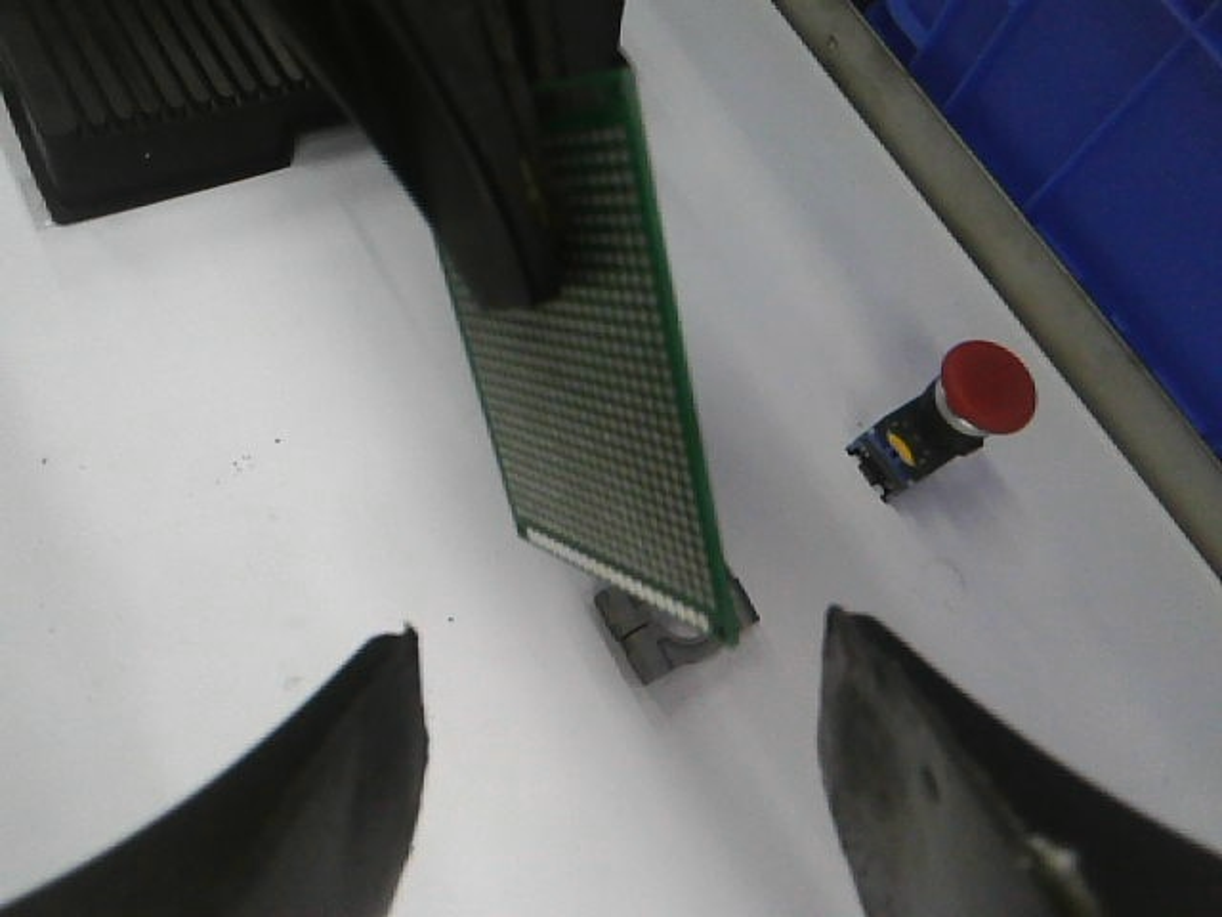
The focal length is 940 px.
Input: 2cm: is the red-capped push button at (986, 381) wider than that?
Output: Yes
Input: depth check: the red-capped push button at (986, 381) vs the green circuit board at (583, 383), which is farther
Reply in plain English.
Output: It would be the red-capped push button.
